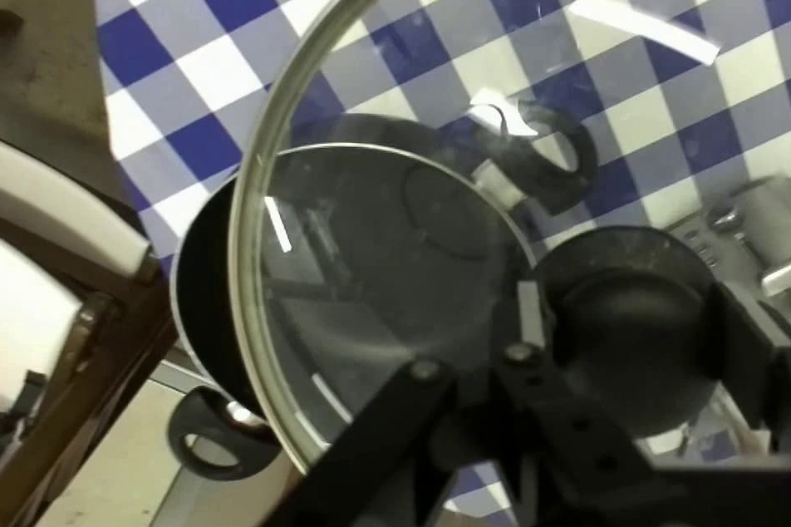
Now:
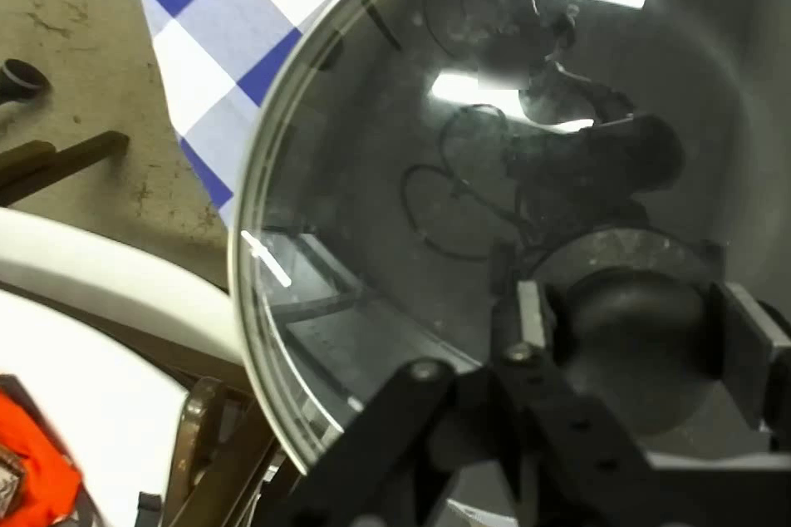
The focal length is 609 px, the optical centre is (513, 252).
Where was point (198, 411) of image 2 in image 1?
[90, 318]
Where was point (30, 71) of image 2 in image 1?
out of view
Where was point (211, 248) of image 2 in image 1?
[98, 144]
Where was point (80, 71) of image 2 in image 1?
out of view
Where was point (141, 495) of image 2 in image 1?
[28, 373]
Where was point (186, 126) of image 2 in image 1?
[126, 152]
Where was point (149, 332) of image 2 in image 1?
[40, 233]
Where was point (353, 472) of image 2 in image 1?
on the gripper
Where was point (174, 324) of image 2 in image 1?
[65, 230]
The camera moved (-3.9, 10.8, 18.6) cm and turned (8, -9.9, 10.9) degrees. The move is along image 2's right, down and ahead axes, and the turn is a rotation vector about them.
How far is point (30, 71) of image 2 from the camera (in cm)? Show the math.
In image 1: out of view, so can't triangulate
Depth ≈ 106.0 cm
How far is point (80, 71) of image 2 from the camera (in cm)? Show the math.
In image 1: out of view, so can't triangulate
Depth ≈ 106.5 cm
